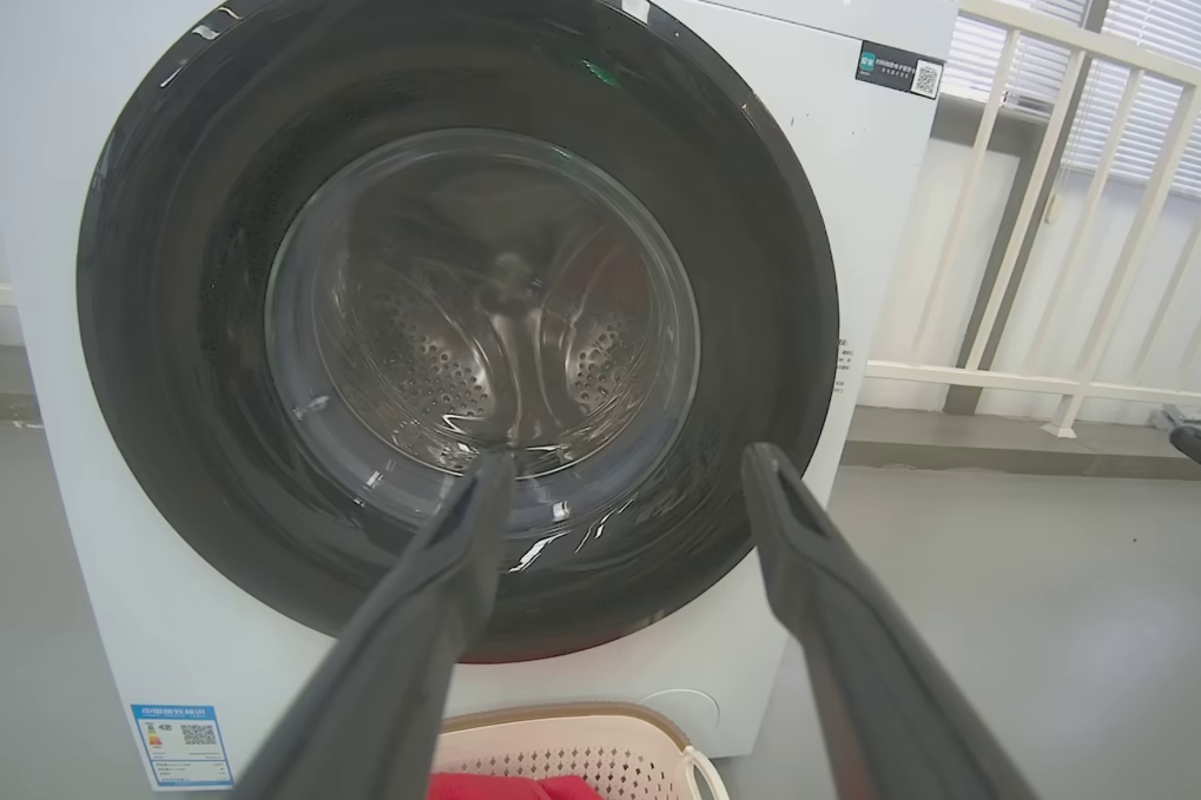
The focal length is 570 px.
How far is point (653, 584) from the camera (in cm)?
47.0
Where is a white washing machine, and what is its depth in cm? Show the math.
Position in the image: (450, 203)
Opposite edges: (33, 370), (859, 370)
Size in the image = 859 - 33 = 826 px
Physical size ≈ 58.2 cm
Depth = focal length * physical size / size in the image = 570 * 58.2 / 826 = 40.2 cm
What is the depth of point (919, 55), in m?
0.391
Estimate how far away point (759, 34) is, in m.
0.367
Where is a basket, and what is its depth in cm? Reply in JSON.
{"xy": [613, 742], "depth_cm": 54.2}
